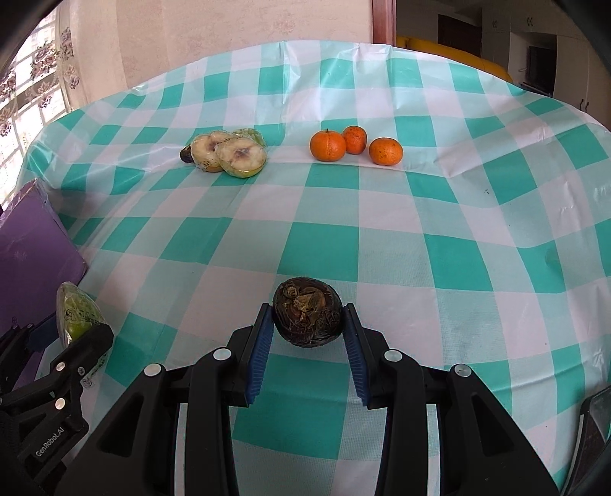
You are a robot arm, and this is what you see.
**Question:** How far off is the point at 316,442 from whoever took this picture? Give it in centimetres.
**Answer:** approximately 9 centimetres

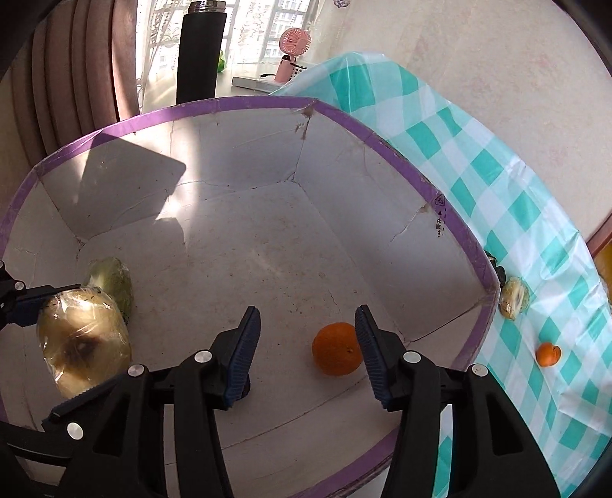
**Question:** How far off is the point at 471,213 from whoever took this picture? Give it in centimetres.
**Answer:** approximately 32 centimetres

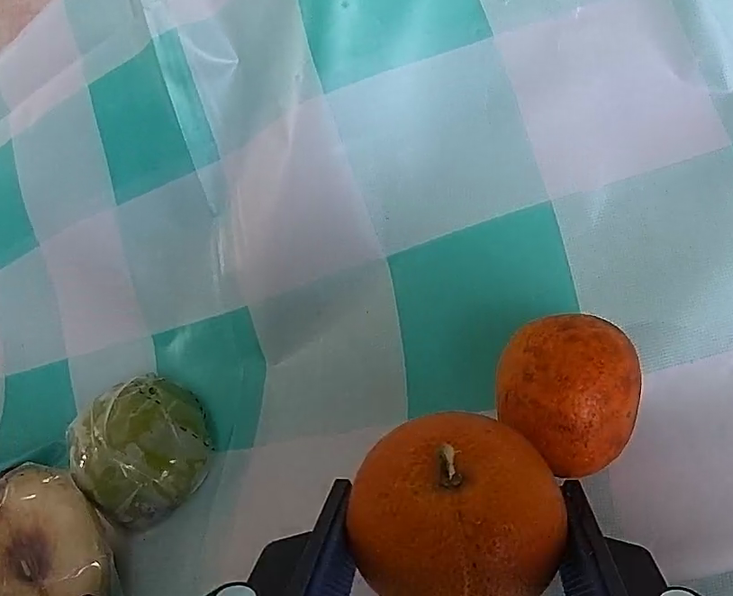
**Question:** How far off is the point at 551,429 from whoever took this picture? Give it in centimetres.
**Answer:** approximately 11 centimetres

